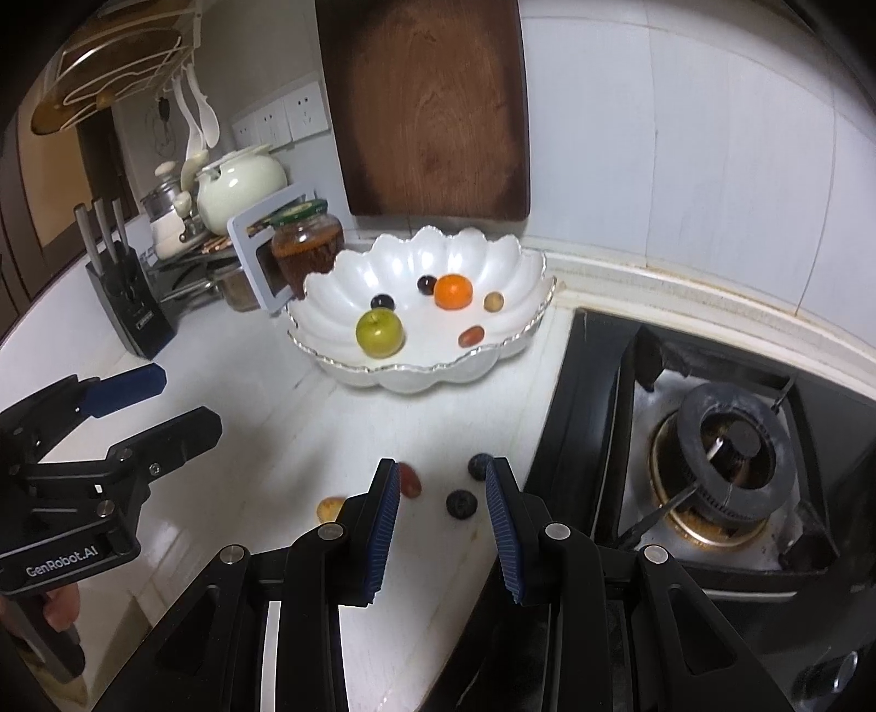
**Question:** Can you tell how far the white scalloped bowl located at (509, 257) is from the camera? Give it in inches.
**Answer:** 15.3 inches

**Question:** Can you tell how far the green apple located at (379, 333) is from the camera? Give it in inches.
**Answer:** 12.4 inches

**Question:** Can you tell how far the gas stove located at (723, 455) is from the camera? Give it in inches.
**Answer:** 6.8 inches

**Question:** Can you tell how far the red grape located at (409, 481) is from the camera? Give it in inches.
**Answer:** 9.2 inches

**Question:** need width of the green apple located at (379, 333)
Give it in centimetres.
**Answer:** 4.6 centimetres

